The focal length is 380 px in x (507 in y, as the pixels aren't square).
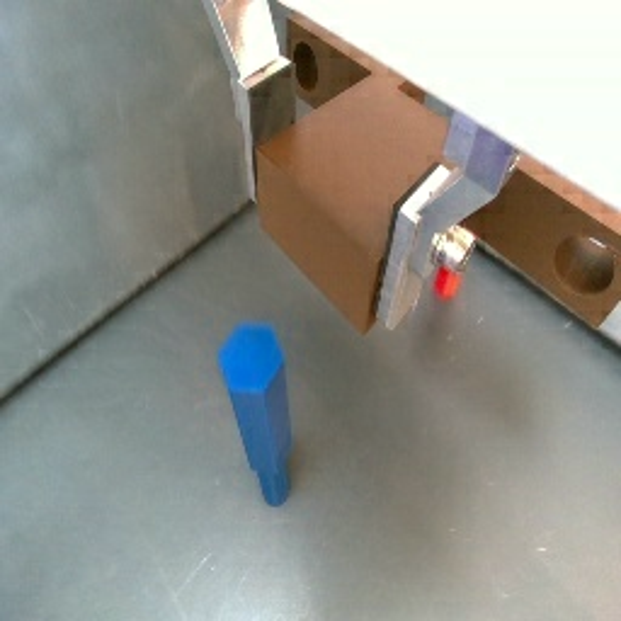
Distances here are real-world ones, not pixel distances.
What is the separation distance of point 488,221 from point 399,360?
9.3cm

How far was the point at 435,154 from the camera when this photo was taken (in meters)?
0.155

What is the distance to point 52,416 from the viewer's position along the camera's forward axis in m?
0.231

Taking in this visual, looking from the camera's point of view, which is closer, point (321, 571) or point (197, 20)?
point (321, 571)

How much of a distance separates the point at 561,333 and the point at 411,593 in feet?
0.538

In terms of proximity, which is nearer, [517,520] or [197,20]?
[517,520]

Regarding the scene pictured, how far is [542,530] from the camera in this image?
194 millimetres

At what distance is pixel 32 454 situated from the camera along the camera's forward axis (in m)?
0.220

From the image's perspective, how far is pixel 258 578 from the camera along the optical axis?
0.614ft

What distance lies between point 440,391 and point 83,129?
261 millimetres

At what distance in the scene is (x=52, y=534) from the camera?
19.9 cm

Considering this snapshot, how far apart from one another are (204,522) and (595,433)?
8.79 inches

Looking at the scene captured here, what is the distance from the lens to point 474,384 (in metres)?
0.234

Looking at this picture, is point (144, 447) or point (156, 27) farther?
point (156, 27)

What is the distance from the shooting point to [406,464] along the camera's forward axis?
0.695 feet

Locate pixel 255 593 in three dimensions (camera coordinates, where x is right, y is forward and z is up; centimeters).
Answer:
(-2.3, 18.4, -10.2)

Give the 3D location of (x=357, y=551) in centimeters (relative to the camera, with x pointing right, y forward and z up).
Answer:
(2.8, 19.1, -9.1)

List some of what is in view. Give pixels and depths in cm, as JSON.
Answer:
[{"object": "blue peg", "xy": [260, 418], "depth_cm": 13.4}]
